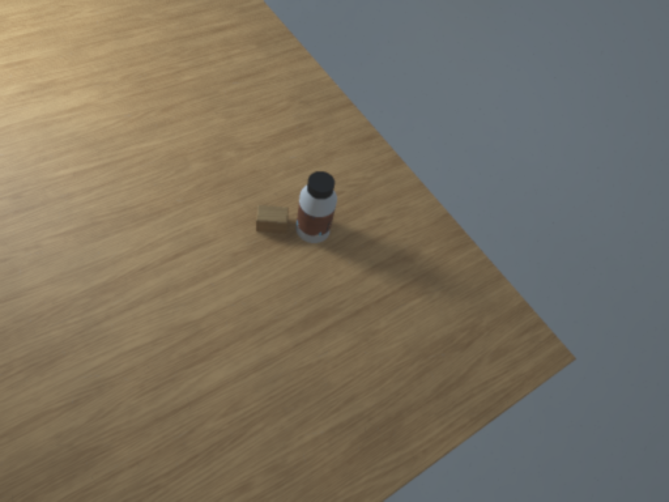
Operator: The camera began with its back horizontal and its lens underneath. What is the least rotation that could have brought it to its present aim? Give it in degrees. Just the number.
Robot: 34
